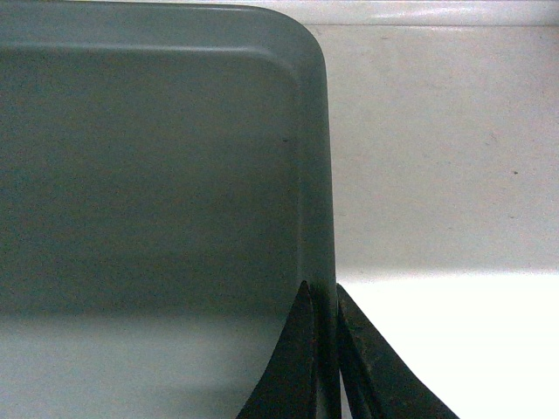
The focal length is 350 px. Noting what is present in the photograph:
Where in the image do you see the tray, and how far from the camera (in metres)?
(148, 175), 0.125 metres

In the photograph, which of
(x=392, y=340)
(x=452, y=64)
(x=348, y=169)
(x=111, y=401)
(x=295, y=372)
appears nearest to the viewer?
(x=295, y=372)

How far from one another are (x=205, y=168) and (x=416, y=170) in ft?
0.50

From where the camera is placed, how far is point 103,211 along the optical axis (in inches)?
4.63

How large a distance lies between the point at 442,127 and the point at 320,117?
152 mm

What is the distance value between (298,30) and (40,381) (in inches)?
5.87

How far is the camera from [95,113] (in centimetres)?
13.8

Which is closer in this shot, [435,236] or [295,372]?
[295,372]

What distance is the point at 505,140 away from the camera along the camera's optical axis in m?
0.24

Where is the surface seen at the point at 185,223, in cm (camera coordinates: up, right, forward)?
(-0.3, -3.3, 11.6)

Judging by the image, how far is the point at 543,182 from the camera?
22.3 cm

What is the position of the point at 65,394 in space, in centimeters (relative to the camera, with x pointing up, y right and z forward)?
(-4.8, -5.8, 9.2)

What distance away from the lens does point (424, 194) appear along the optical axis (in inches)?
8.64

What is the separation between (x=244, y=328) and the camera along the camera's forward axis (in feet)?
0.33

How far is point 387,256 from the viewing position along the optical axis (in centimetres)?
19.9

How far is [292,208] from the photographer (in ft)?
0.39

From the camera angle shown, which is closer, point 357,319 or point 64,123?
point 357,319

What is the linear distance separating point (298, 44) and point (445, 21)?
220 millimetres
